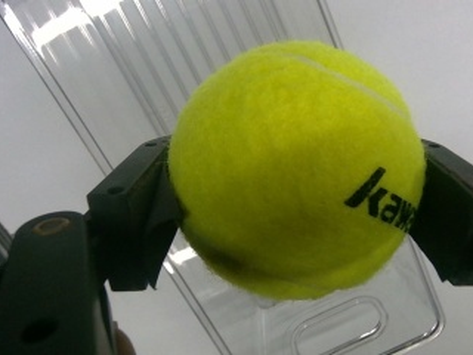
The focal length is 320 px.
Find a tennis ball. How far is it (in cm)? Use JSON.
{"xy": [297, 159], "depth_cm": 5.4}
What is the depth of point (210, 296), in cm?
21.8
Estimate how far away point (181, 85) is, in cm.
18.2
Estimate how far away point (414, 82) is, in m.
0.20
